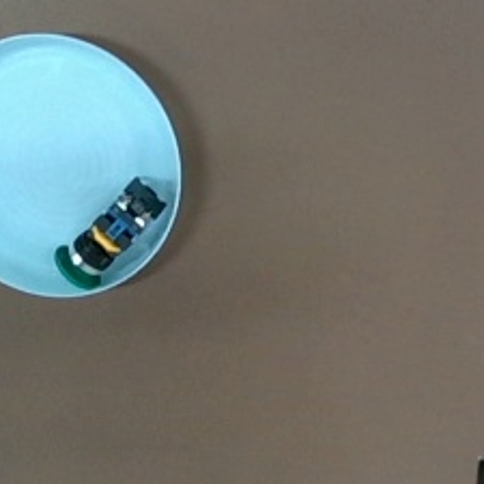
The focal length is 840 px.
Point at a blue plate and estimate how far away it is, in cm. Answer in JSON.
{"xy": [39, 127], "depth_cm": 58.1}
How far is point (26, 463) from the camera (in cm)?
64.1
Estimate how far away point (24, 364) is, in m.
0.624
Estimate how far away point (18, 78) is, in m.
0.575
